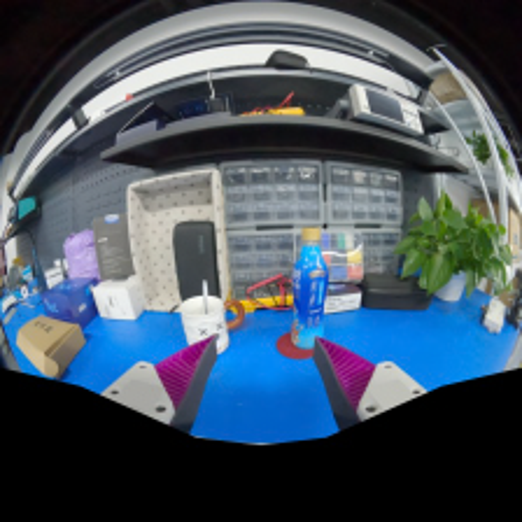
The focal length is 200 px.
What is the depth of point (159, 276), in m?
0.563
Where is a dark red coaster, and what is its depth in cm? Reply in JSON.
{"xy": [290, 348], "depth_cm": 35.9}
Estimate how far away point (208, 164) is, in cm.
66.0
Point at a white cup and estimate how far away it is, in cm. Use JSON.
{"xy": [203, 320], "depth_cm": 31.4}
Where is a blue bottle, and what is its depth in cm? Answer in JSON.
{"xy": [308, 283], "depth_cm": 31.5}
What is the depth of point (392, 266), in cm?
58.5
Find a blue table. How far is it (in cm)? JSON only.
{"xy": [262, 392], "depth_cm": 26.1}
